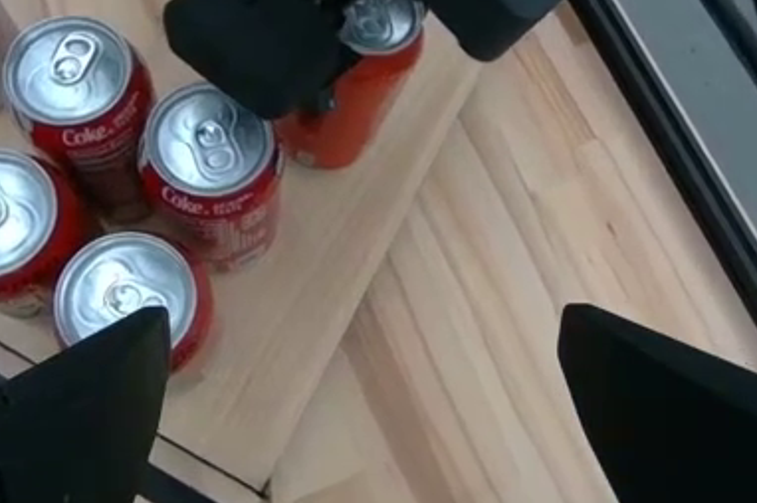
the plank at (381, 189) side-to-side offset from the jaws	Right 3.2 centimeters
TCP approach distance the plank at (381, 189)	29.4 centimeters
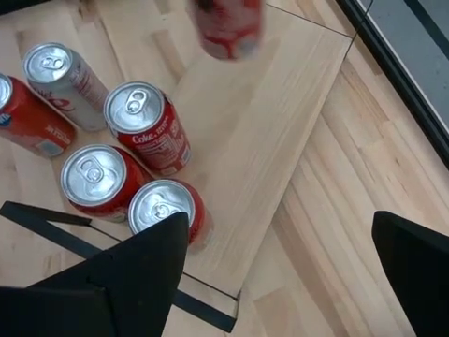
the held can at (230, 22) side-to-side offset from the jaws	Left 3.1 centimeters
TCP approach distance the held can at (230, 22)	17.1 centimeters
